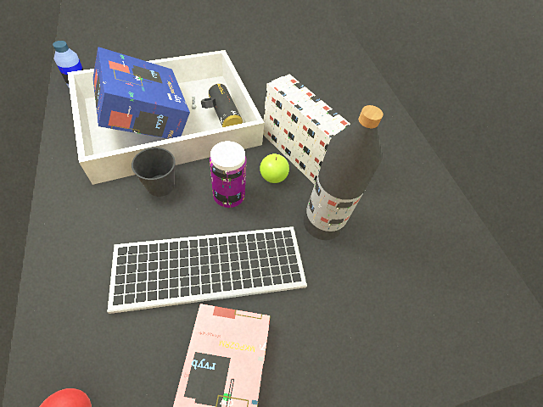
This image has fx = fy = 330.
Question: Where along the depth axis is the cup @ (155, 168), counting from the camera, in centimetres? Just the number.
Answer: 72.6

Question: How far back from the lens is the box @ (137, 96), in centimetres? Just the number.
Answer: 66.9

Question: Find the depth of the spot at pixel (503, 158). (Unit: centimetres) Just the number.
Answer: 195.5

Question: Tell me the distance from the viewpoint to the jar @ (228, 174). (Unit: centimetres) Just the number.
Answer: 61.4

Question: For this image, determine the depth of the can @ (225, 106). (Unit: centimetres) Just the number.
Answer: 81.4

